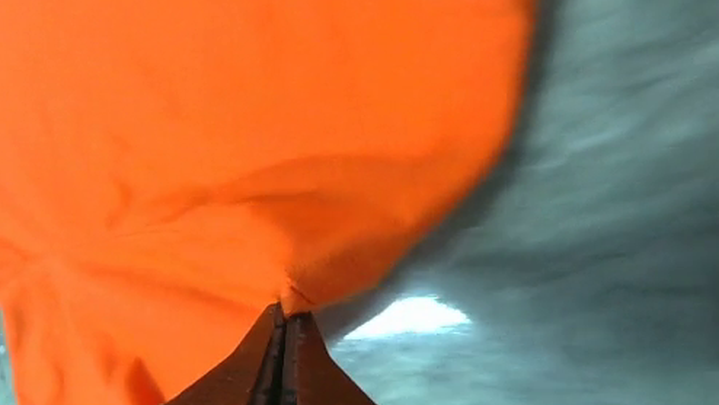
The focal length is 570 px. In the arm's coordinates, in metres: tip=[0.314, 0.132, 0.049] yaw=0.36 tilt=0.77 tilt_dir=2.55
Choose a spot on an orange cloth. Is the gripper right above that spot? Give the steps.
Orange cloth: at (137, 121)
Where the gripper would land: (334, 290)
Error right in the picture ≈ -0.083 m
Error up in the picture ≈ 0.047 m
Picture right, in the arm's axes = (cos(yaw), sin(yaw)) = (cos(0.36), sin(0.36)) = (0.936, 0.352)
Picture up, in the arm's axes = (-sin(yaw), cos(yaw)) = (-0.352, 0.936)
Move = error right · picture right + error up · picture up = -0.083 · (0.936, 0.352) + 0.047 · (-0.352, 0.936) = (-0.094, 0.015) m
Target = tip + move = (0.314, 0.132) + (-0.094, 0.015) = (0.220, 0.147) m
Distance to move = √((-0.094)² + 0.015²) = 0.095 m
Lined up (within 0.02 m)? 0.095 ≥ 0.02, so no
